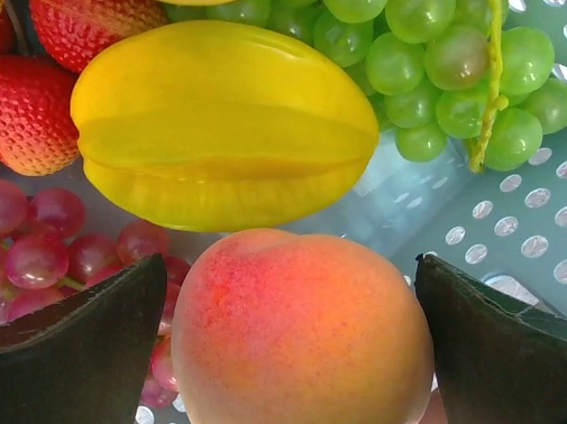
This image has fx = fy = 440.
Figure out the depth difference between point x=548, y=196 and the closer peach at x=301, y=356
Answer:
2.2 inches
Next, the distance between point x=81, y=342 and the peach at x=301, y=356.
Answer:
1.8 inches
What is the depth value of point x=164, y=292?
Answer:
5.7 inches
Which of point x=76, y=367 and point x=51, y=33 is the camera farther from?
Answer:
point x=51, y=33
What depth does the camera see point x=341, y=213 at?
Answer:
7.3 inches
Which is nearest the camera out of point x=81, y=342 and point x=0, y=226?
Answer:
point x=81, y=342
